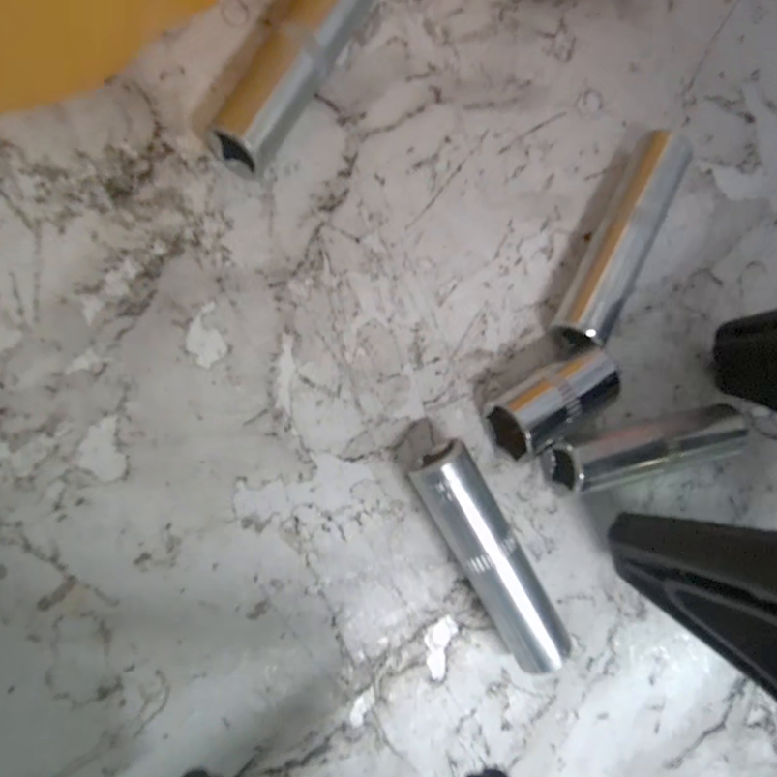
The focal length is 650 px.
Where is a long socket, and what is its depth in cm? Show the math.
Location: (451, 488)
Edges: (430, 450), (553, 670)
Span in the image = √((553 − 430)² + (670 − 450)²) = 252 px
Real span ≈ 4.8 cm
Depth = focal length × real span / span in the image = 650 × 4.8 / 252 = 12.4 cm
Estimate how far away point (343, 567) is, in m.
0.120
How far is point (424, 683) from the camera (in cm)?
12.5
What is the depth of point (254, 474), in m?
0.114
